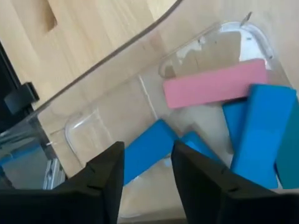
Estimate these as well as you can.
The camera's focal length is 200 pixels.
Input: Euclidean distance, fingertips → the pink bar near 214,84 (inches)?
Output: About 3.3 in.
